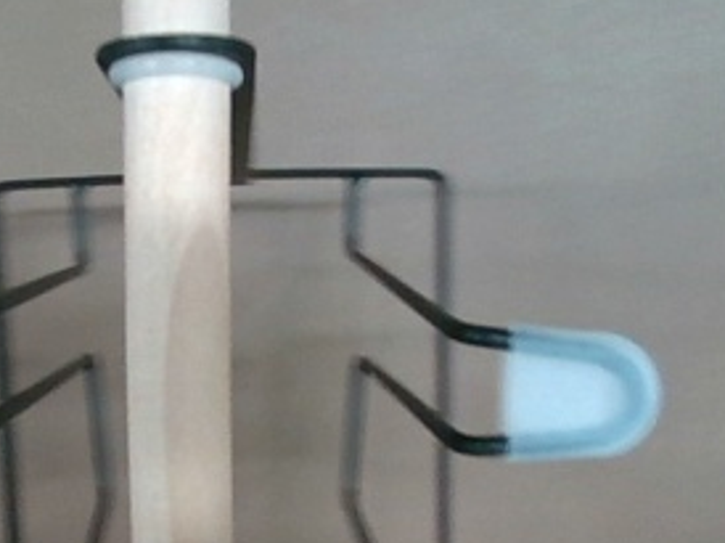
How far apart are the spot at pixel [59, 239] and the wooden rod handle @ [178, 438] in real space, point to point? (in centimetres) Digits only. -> 25.3
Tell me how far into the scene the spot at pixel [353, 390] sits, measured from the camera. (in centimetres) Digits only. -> 38.7
